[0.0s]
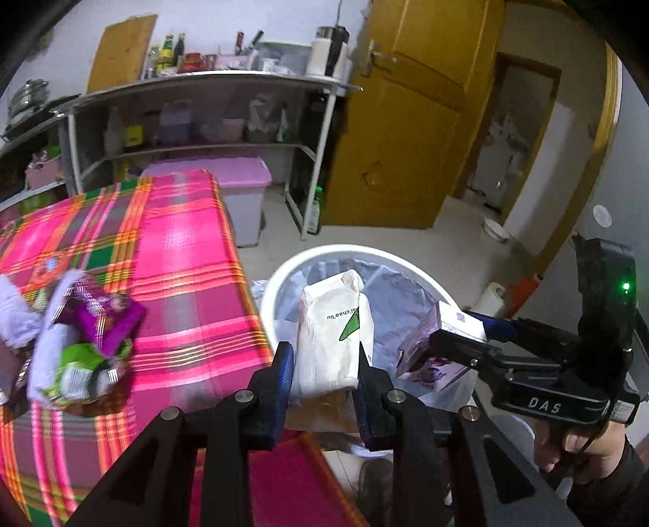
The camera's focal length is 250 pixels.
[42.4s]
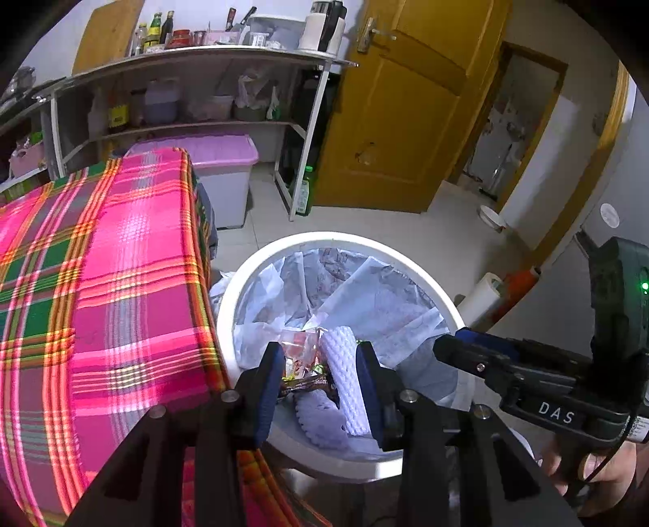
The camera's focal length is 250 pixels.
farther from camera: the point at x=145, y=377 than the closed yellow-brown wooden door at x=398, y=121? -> No
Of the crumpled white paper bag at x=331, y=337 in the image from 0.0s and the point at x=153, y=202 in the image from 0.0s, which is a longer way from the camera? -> The point at x=153, y=202 in the image from 0.0s
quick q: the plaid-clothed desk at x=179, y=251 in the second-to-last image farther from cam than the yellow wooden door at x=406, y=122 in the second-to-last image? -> No
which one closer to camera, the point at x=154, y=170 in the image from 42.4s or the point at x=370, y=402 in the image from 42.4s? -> The point at x=370, y=402 in the image from 42.4s
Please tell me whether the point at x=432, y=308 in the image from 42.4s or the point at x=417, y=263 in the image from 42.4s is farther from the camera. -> The point at x=417, y=263 in the image from 42.4s
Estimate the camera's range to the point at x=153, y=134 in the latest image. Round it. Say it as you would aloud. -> Thirty inches
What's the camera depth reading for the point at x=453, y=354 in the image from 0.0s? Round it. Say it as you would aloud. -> Six inches
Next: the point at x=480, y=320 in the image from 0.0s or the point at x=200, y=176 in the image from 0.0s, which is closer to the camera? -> The point at x=480, y=320 in the image from 0.0s
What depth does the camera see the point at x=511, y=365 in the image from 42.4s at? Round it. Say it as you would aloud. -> Four inches
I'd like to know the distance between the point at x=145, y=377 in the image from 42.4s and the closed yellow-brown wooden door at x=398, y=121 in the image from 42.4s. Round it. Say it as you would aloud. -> Fifty inches
